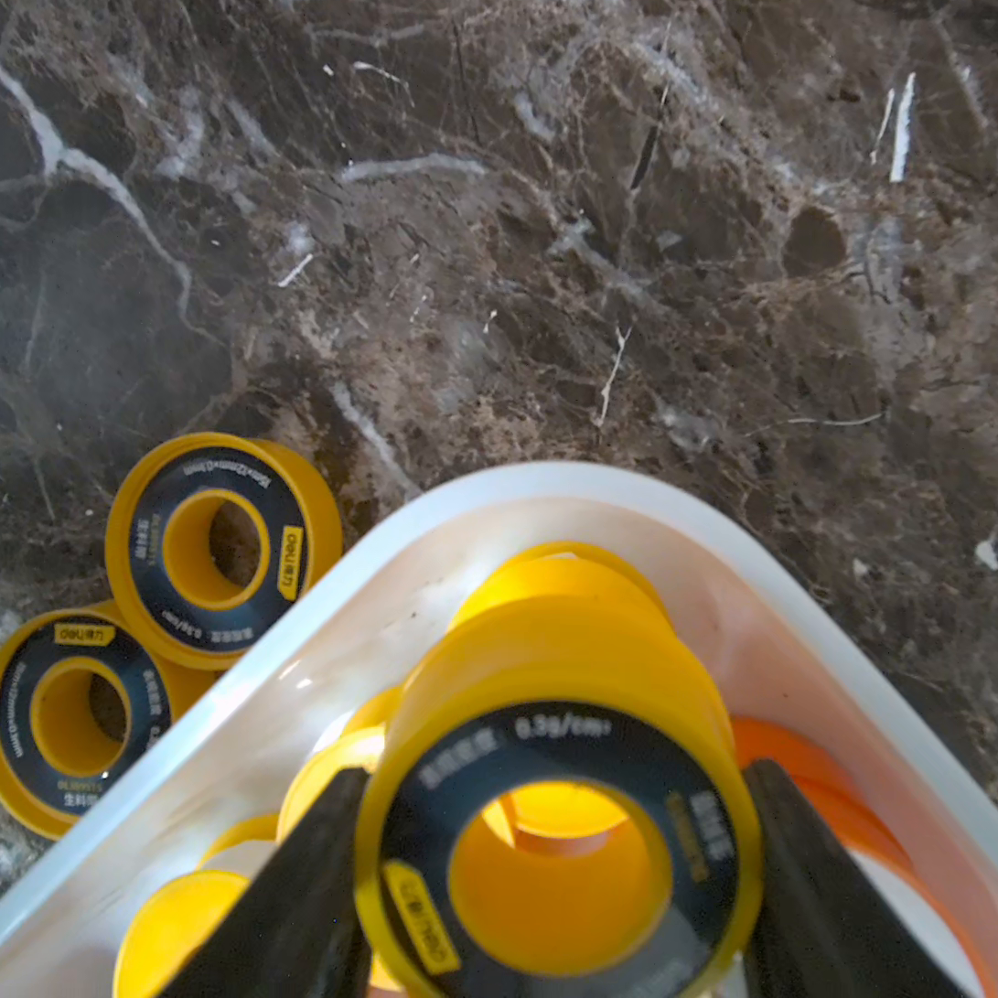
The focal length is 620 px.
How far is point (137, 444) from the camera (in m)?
0.178
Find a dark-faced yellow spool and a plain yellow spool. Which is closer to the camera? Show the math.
Dark-faced yellow spool: pixel (563, 691), depth ≈ 7.5 cm
Plain yellow spool: pixel (172, 931), depth ≈ 13.3 cm
Comparison: 7.5 < 13.3
Closer: dark-faced yellow spool
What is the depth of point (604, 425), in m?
0.165
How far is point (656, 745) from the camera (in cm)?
7.6
